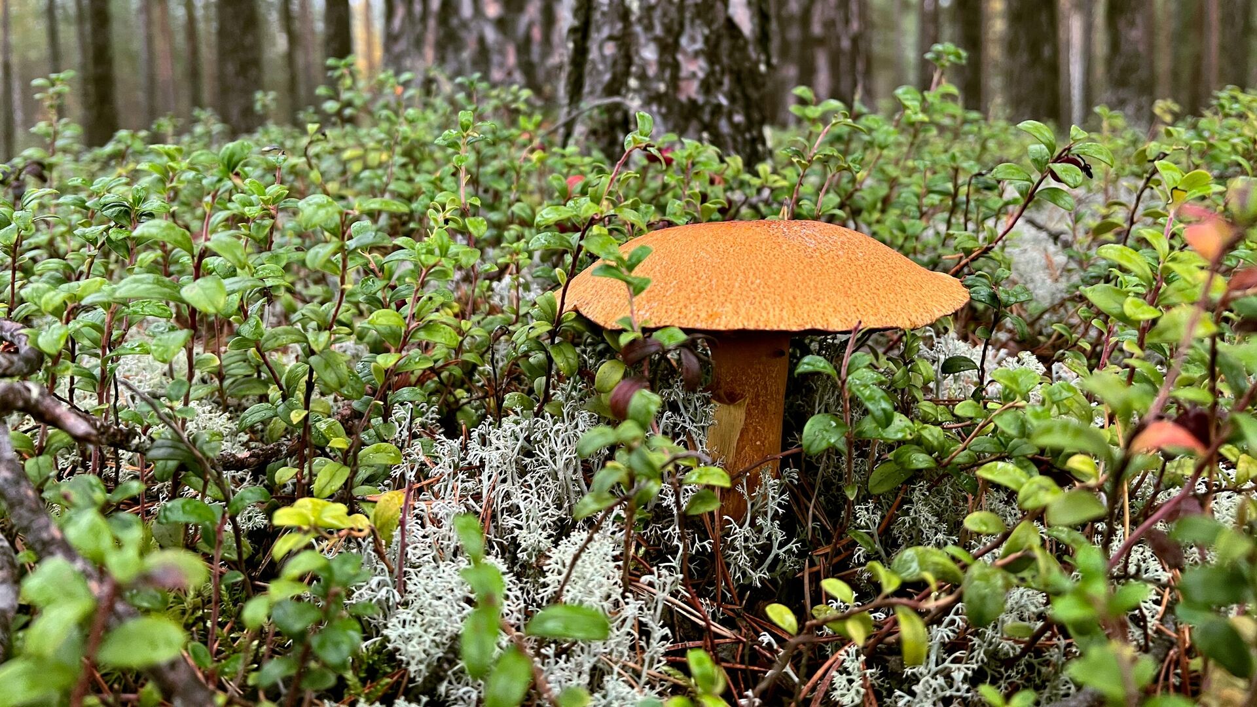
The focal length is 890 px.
Report the depth value at the mushroom. No need to be exact. Don't use digits. twenty-one centimetres
Pixel (1233, 583) or pixel (935, 525): which one is nearer the camera? pixel (1233, 583)
Does the camera see pixel (729, 400) at a greater distance than pixel (219, 607)? yes
how far apart the mushroom at (765, 311) and pixel (729, 400)
No need to be exact. Don't use digits. five centimetres
depth from camera for the mushroom stem
No need to be exact. Don't use digits. twenty-six centimetres
